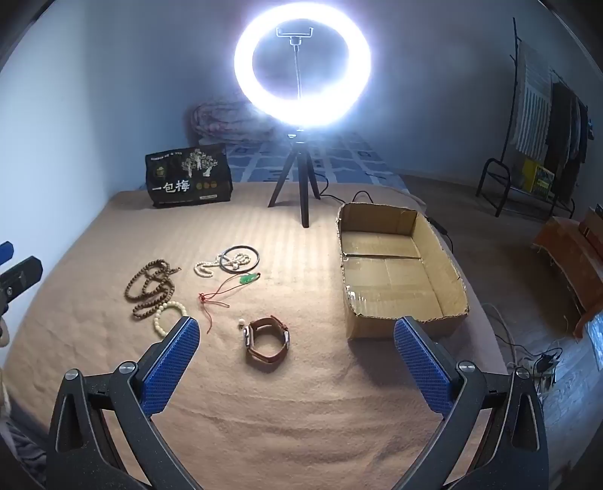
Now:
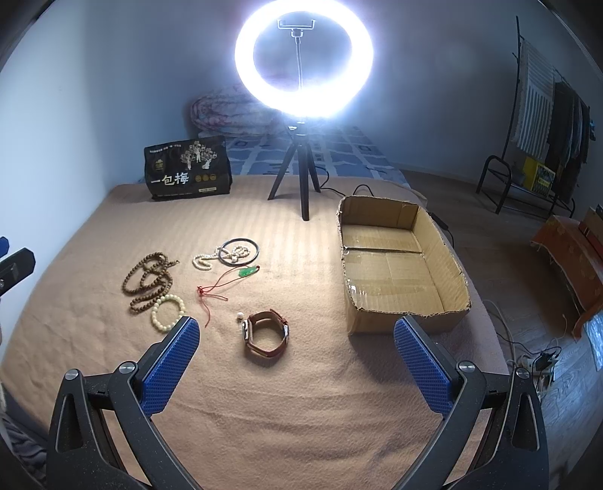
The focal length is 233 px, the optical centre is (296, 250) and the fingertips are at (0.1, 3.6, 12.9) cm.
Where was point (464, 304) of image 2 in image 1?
[462, 309]
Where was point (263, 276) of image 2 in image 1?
[263, 283]
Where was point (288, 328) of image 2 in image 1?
[289, 334]
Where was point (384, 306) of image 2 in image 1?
[383, 312]
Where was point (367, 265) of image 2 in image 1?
[366, 271]
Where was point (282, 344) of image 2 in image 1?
[283, 350]
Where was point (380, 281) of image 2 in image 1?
[380, 287]
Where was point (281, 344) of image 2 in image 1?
[282, 350]
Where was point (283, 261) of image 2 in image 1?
[283, 267]
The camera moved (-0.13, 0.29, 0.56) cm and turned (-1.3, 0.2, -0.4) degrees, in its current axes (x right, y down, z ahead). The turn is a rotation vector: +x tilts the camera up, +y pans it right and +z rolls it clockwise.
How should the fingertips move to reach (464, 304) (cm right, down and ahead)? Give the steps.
Match in image 1: (462, 309)
Lens distortion: too large to triangulate
Estimated depth ≈ 24.2 cm
Right of the camera ≈ 22.0 cm
Down from the camera ≈ 7.2 cm
From the fingertips = (right, down, depth) - fingertips = (22.0, 7.2, 24.2) - (0.1, 3.6, 12.9) = (21.9, 3.6, 11.3) cm
Would closing now pinch that exact spot? no
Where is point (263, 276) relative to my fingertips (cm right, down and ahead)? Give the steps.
Match in image 1: (263, 283)
Lens distortion: small
Without the rotation = (263, 283) rotated by (1.3, -0.2, 0.4) degrees = (262, 277)
Disparity in x = 262 - 263 = -1 px, too small to triangulate
Estimated depth ≈ 35.5 cm
Right of the camera ≈ -5.2 cm
Down from the camera ≈ 4.0 cm
From the fingertips = (right, down, depth) - fingertips = (-5.2, 4.0, 35.5) - (0.1, 3.6, 12.9) = (-5.3, 0.4, 22.6) cm
Would closing now pinch that exact spot? no
